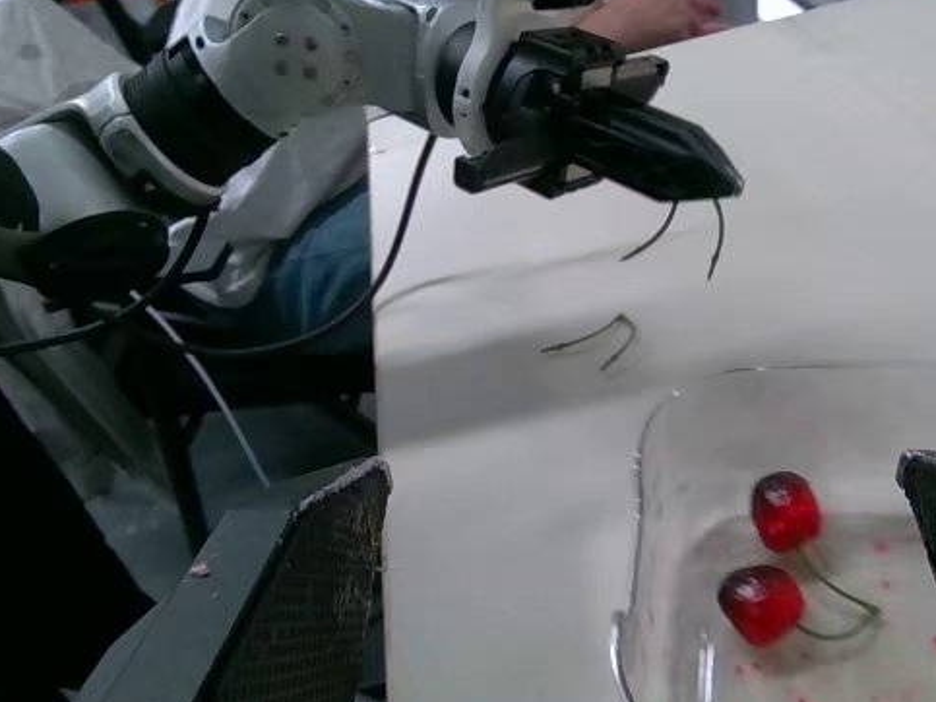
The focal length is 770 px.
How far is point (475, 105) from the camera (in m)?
0.305
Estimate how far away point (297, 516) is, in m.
0.075
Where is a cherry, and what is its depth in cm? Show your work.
Location: (762, 600)
Edges: (741, 570), (786, 634)
Apparent span = √((786 - 741)² + (634 - 570)²) = 78 px
True span ≈ 2.7 cm
Depth = focal length × true span / apparent span = 770 × 2.7 / 78 = 26.7 cm
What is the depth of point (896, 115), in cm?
52.9
